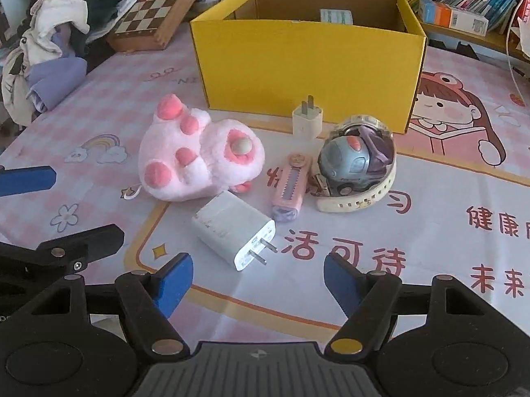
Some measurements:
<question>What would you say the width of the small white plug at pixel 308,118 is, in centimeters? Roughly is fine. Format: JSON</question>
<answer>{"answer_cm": 3}</answer>
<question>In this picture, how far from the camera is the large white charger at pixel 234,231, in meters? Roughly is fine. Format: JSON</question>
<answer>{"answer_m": 0.22}</answer>
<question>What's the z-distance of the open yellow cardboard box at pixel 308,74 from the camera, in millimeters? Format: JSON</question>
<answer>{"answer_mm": 290}</answer>
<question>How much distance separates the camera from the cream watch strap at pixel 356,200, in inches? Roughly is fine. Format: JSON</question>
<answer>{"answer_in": 9}</answer>
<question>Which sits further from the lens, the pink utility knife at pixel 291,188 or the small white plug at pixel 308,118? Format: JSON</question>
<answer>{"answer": "small white plug"}</answer>
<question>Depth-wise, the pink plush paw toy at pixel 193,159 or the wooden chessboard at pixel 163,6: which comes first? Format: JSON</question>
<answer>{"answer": "pink plush paw toy"}</answer>
